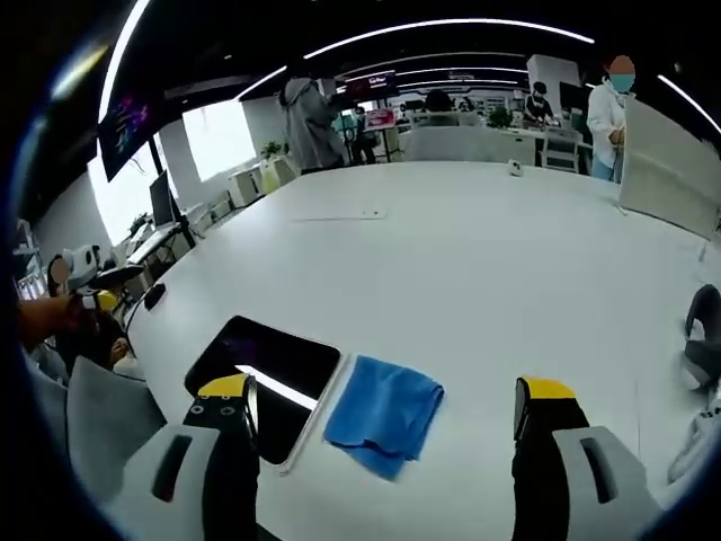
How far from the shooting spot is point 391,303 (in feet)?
1.038

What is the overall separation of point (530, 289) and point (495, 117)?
2815 millimetres

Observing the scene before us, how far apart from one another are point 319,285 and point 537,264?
36.2 cm

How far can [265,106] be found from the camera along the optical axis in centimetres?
443.8

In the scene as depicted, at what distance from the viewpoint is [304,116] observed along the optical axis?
1.344m

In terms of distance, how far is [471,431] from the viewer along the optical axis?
0.548 ft

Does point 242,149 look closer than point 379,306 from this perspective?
No

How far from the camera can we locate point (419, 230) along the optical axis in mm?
462

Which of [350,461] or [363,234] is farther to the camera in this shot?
[363,234]

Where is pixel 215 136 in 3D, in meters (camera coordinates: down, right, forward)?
(-3.027, -3.445, 3.712)

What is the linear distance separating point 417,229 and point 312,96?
60.13 inches

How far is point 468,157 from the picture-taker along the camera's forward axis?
36.30 inches

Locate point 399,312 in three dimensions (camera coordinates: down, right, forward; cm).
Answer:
(4.9, 3.5, 30.1)

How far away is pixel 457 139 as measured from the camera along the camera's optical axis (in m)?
0.910

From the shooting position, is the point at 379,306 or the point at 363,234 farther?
the point at 363,234

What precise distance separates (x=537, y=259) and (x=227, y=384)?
0.427 metres

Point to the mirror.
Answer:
(267, 373)

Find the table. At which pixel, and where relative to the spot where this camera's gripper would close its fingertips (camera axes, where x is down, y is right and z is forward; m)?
[484, 283], offset (-0.043, 0.150, 0.185)

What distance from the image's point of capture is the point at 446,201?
56.1 centimetres
